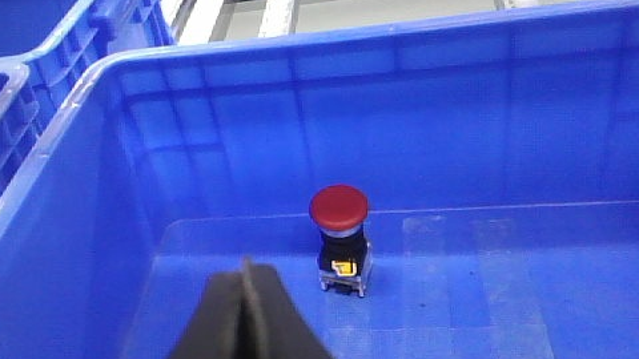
Which side of the blue crate at [495, 133] would you tap to send it toward the middle of the picture, left or right? -> right
For the quickest grab of the blue crate at [495, 133], should the gripper parked at the right or left edge of the picture be used? -> right
